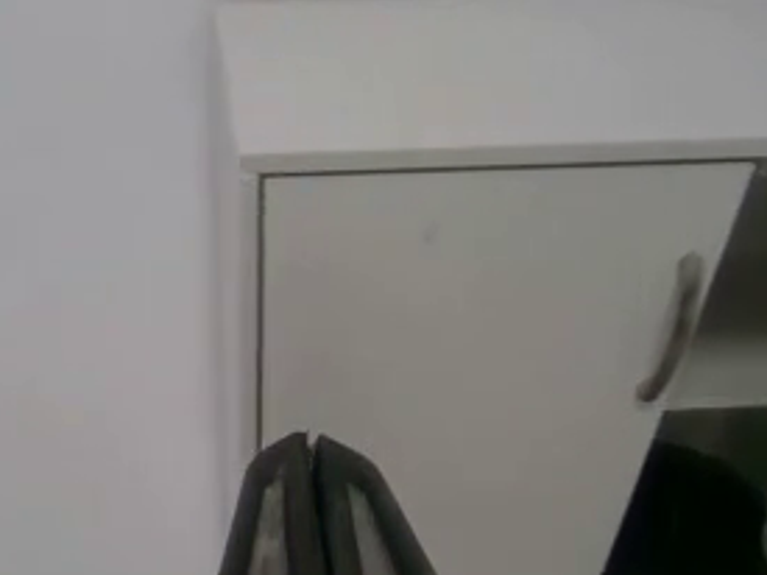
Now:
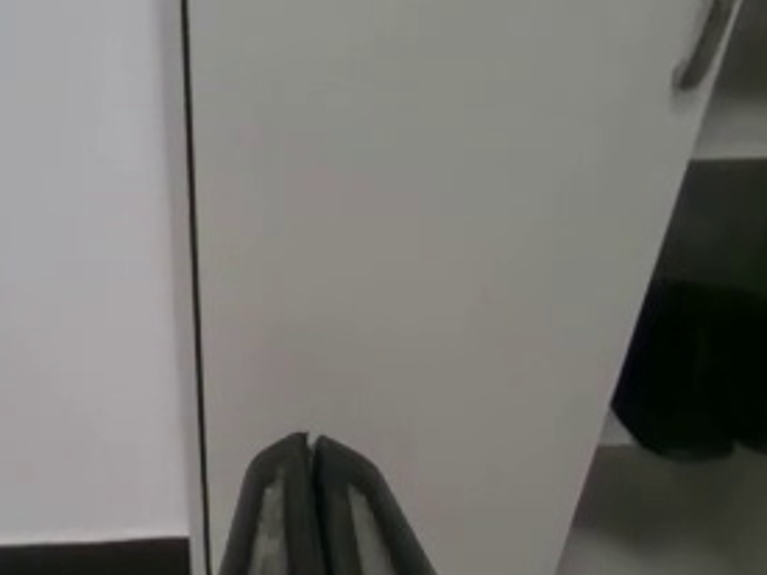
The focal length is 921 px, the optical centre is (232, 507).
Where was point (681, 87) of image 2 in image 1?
[645, 397]
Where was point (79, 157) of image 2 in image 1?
[143, 351]
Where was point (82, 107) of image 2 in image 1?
[147, 313]
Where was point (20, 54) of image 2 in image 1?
[97, 275]
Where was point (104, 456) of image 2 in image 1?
out of view
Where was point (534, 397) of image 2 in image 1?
out of view
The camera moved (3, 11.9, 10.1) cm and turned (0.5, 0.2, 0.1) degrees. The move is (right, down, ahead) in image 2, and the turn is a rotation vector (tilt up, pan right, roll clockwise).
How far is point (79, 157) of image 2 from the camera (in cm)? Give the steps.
In image 1: (143, 351)
Lens distortion: small
Without the rotation = (143, 351) rotated by (-0.5, -0.2, -0.1) degrees = (140, 359)
Shift in y = 359 - 157 = 202 px
Pixels from centre = 359 - 507 = -148 px
Depth = (focal length · move down - pixels from centre · move ahead) / shift = (921 · 11.9 - (-148) · 10.1) / 202 = (10959.9 - (-1494.8)) / 202 = 12454.7 / 202 = 61.7 cm
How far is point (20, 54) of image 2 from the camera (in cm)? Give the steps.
In image 1: (97, 275)
Lens distortion: small
Without the rotation = (97, 275) rotated by (-0.5, -0.2, -0.1) degrees = (94, 284)
Shift in y = 284 - 54 = 230 px
Pixels from centre = 284 - 507 = -223 px
Depth = (focal length · move down - pixels from centre · move ahead) / shift = (921 · 11.9 - (-223) · 10.1) / 230 = (10959.9 - (-2252.3)) / 230 = 13212.2 / 230 = 57.4 cm
